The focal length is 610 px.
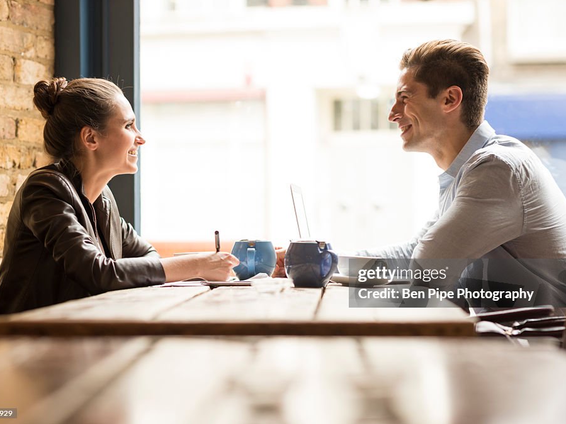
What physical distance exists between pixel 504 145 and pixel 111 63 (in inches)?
64.5

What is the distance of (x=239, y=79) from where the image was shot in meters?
7.04

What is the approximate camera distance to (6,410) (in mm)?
473

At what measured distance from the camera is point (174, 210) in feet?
23.7

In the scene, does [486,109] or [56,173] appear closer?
[56,173]

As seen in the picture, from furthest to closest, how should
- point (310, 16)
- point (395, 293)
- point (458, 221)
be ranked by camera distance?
1. point (310, 16)
2. point (458, 221)
3. point (395, 293)

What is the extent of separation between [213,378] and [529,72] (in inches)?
262

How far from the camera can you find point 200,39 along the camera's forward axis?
701 centimetres

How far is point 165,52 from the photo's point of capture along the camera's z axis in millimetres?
6986

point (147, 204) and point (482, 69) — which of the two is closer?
point (482, 69)

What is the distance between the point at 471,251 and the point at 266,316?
0.79 meters

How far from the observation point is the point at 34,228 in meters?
1.50

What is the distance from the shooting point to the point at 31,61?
2.34 meters

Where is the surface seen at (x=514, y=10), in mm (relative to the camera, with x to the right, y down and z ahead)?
(2505, -2182, 6577)

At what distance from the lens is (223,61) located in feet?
22.9

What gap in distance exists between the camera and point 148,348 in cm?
71

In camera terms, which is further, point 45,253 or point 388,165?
point 388,165

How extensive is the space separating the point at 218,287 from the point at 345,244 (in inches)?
233

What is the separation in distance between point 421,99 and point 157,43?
221 inches

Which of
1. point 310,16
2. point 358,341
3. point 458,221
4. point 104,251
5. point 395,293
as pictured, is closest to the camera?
point 358,341

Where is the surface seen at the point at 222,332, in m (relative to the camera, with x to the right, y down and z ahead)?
(-0.08, 0.16, 0.83)

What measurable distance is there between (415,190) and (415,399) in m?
6.69

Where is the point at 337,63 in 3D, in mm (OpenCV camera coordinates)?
(609, -1648, 6770)
